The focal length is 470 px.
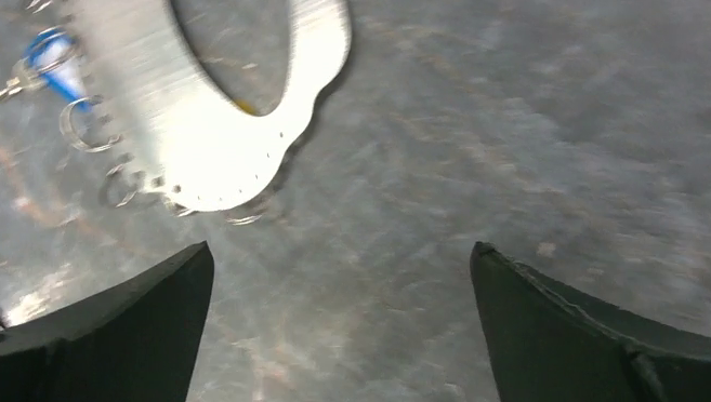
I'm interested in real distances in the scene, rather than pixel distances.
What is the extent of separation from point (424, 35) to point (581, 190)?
0.086m

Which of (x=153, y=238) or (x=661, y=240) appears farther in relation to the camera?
(x=153, y=238)

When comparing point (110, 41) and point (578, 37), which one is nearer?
point (578, 37)

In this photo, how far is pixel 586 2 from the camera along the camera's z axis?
0.579 feet

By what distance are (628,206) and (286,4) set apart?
0.157 metres

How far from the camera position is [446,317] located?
19.2 centimetres

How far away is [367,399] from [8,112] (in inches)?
8.21

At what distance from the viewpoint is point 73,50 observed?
204 millimetres

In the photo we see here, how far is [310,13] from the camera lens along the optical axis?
0.189 meters

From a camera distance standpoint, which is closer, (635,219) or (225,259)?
(635,219)

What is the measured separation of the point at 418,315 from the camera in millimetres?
193

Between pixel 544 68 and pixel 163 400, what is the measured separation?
0.169m

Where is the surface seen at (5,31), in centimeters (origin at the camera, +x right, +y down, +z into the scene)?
(-16.0, -7.8, 20.9)

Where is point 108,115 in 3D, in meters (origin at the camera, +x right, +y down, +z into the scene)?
(-0.110, -0.038, 0.204)

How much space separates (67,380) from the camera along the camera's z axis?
0.072 metres

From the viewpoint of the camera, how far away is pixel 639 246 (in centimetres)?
18.0

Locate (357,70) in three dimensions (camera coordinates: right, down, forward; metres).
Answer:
(0.001, -0.053, 0.190)

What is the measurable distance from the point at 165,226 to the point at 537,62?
0.555ft

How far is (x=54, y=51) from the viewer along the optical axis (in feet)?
0.676

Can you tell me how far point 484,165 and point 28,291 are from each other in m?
0.216

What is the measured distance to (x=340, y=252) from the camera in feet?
0.643
